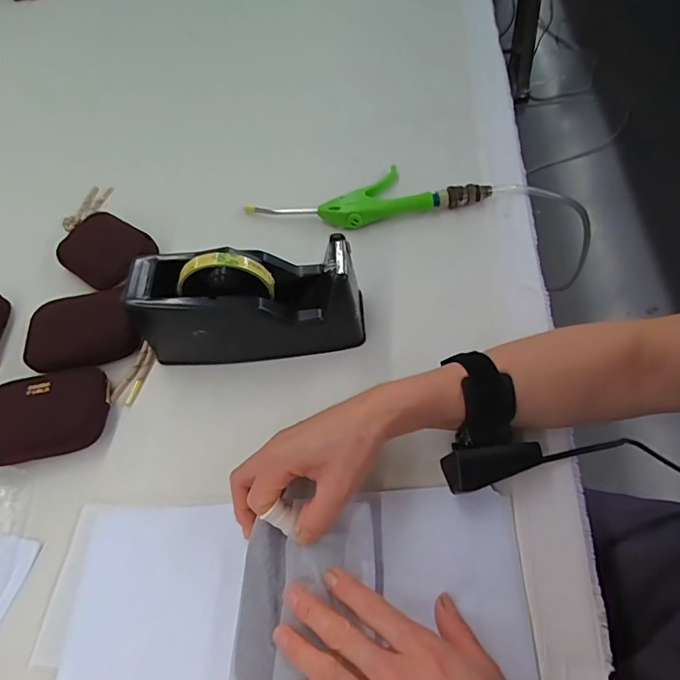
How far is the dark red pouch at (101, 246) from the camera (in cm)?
52.7
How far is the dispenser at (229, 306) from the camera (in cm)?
42.9
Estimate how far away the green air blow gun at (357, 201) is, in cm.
54.2
